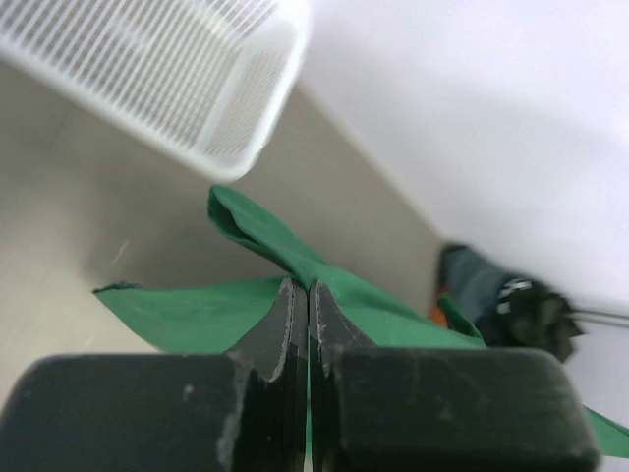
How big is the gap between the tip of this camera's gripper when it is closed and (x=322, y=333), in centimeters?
6.0

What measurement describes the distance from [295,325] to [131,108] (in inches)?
18.58

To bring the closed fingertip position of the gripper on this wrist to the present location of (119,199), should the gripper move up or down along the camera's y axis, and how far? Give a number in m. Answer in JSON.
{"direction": "up", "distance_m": 0.066}

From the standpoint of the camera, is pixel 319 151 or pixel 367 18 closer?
pixel 367 18

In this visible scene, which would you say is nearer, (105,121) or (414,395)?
(414,395)

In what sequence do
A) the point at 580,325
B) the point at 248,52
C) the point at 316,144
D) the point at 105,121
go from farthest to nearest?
the point at 580,325, the point at 316,144, the point at 248,52, the point at 105,121

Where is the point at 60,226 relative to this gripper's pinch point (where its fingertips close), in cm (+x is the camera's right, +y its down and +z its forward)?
(-28.7, -3.1, 28.6)

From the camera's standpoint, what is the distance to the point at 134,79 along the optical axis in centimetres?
47.2

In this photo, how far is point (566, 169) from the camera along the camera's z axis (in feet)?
1.816

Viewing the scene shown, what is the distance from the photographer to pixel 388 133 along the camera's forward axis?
65.4 cm

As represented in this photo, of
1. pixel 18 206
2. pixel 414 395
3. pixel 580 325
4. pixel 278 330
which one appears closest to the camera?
pixel 414 395

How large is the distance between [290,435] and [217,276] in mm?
515

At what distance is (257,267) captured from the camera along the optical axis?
1.964 ft

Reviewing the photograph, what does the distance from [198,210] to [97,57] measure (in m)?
0.216

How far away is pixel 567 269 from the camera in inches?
31.13

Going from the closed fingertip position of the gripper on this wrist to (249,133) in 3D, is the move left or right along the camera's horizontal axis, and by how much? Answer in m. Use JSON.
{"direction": "left", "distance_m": 0.079}

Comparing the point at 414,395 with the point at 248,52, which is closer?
the point at 414,395

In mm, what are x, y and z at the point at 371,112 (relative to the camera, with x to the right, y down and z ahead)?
(92, -204, 626)

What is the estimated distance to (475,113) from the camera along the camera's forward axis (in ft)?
1.749

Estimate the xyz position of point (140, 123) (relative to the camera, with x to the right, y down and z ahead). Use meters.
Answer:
(-0.179, -0.117, 0.391)

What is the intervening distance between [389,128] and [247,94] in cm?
24.8

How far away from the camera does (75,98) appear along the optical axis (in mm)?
441

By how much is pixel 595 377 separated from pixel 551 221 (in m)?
0.410

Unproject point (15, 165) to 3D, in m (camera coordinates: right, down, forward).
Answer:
(-0.321, -0.077, 0.408)

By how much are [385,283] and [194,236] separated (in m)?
0.413

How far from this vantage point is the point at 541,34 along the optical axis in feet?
1.314

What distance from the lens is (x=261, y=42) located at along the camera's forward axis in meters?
0.535
